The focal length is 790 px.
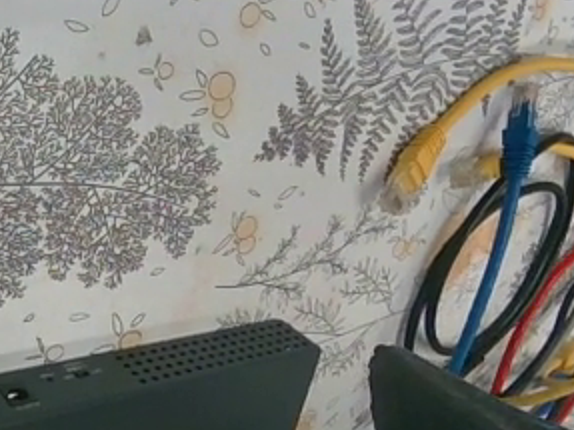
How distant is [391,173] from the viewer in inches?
13.65

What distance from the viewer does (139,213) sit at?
25.6 centimetres

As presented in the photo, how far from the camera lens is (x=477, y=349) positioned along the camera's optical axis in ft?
1.555

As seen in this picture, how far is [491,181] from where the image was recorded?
1.346 feet

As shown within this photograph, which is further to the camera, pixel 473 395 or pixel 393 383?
pixel 393 383

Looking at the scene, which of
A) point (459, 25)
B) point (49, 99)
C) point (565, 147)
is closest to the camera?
point (49, 99)

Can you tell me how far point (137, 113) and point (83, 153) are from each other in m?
0.021

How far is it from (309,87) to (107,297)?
104mm

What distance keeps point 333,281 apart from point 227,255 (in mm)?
70

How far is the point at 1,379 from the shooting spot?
0.236 metres

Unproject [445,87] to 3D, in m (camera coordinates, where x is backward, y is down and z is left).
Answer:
(-0.349, -0.053, -0.065)

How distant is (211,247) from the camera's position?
28.8 centimetres

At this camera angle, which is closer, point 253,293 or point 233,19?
point 233,19

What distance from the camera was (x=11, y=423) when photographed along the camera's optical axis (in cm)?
22.1

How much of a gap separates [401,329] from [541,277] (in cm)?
11.9

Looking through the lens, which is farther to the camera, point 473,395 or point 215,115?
point 215,115

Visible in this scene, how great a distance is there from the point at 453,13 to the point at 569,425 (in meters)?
0.458

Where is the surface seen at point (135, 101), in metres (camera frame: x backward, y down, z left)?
(-0.238, -0.035, 0.046)

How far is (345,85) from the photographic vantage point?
0.996 ft

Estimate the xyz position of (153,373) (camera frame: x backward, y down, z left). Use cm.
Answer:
(-26.5, 5.4, 4.6)

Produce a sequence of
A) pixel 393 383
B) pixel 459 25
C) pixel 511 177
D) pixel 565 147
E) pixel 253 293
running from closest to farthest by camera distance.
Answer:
pixel 393 383
pixel 253 293
pixel 459 25
pixel 511 177
pixel 565 147

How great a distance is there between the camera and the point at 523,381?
557mm

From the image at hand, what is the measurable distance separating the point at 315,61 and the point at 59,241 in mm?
112
